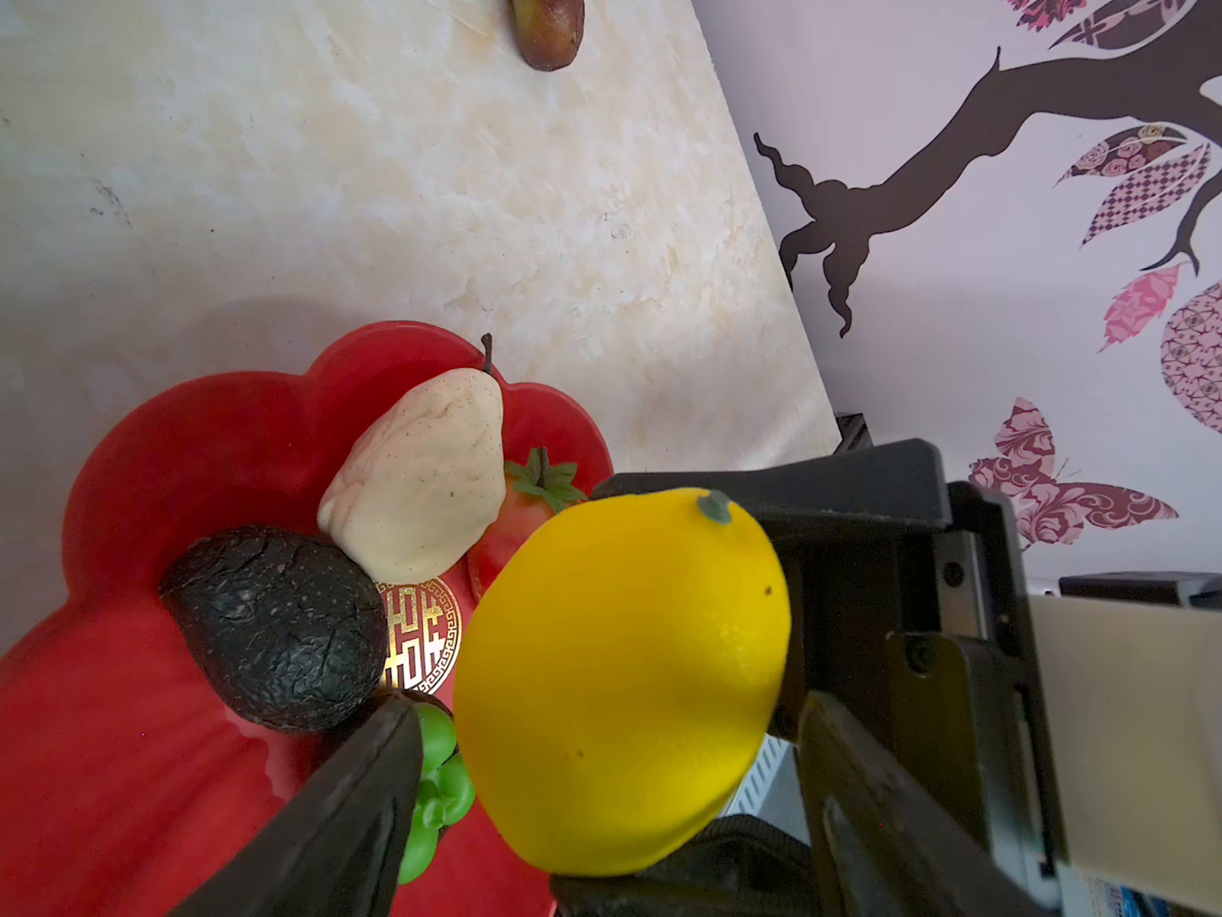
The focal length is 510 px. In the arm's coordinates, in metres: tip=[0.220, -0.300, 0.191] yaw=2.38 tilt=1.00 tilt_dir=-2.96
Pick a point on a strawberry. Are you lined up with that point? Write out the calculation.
Strawberry: pixel (538, 485)
Where the gripper would land if lowered vertically: (603, 729)
Error right in the image ≈ 0.072 m, after correcting for the viewing angle (in raw pixels, the point is left of the landing spot)
Error up in the image ≈ 0.072 m
Image right, in the arm's axes = (cos(yaw), sin(yaw)) = (cos(2.38), sin(2.38)) = (-0.724, 0.690)
Image up, in the arm's axes = (-sin(yaw), cos(yaw)) = (-0.690, -0.724)
Move = error right × image right + error up × image up = 0.072 × (-0.724, 0.690) + 0.072 × (-0.690, -0.724) = (-0.102, -0.002) m
New position = tip + move = (0.220, -0.300) + (-0.102, -0.002) = (0.118, -0.302) m
Length of the move = √((-0.102)² + (-0.002)²) = 0.102 m
Lined up (within 0.02 m)? 0.102 ≥ 0.02, so no
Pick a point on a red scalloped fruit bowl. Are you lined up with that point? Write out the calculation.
Red scalloped fruit bowl: pixel (105, 788)
Where the gripper would land if lowered vertically: (603, 729)
Error right in the image ≈ -0.065 m
Error up in the image ≈ -0.029 m
Image right, in the arm's axes = (cos(yaw), sin(yaw)) = (cos(2.38), sin(2.38)) = (-0.724, 0.690)
Image up, in the arm's axes = (-sin(yaw), cos(yaw)) = (-0.690, -0.724)
Move = error right × image right + error up × image up = -0.065 × (-0.724, 0.690) + (-0.029) × (-0.690, -0.724) = (0.067, -0.024) m
New position = tip + move = (0.220, -0.300) + (0.067, -0.024) = (0.287, -0.324) m
Length of the move = √(0.067² + (-0.024)²) = 0.071 m
Lined up (within 0.02 m)? 0.071 ≥ 0.02, so no
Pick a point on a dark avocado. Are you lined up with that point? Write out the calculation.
Dark avocado: pixel (273, 603)
Where the gripper would land if lowered vertically: (603, 729)
Error right in the image ≈ -0.033 m
Error up in the image ≈ 0.021 m
Image right, in the arm's axes = (cos(yaw), sin(yaw)) = (cos(2.38), sin(2.38)) = (-0.724, 0.690)
Image up, in the arm's axes = (-sin(yaw), cos(yaw)) = (-0.690, -0.724)
Move = error right × image right + error up × image up = -0.033 × (-0.724, 0.690) + 0.021 × (-0.690, -0.724) = (0.009, -0.038) m
New position = tip + move = (0.220, -0.300) + (0.009, -0.038) = (0.229, -0.338) m
Length of the move = √(0.009² + (-0.038)²) = 0.039 m
Lined up (within 0.02 m)? 0.039 ≥ 0.02, so no
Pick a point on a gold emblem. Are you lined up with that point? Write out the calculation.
Gold emblem: pixel (425, 625)
Where the gripper would land if lowered vertically: (603, 729)
Error right in the image ≈ 0.043 m, after correcting for the viewing angle (in raw pixels, the point is left of the landing spot)
Error up in the image ≈ 0.010 m
Image right, in the arm's axes = (cos(yaw), sin(yaw)) = (cos(2.38), sin(2.38)) = (-0.724, 0.690)
Image up, in the arm's axes = (-sin(yaw), cos(yaw)) = (-0.690, -0.724)
Move = error right × image right + error up × image up = 0.043 × (-0.724, 0.690) + 0.010 × (-0.690, -0.724) = (-0.038, 0.022) m
New position = tip + move = (0.220, -0.300) + (-0.038, 0.022) = (0.182, -0.278) m
Length of the move = √((-0.038)² + 0.022²) = 0.044 m
Lined up (within 0.02 m)? 0.044 ≥ 0.02, so no
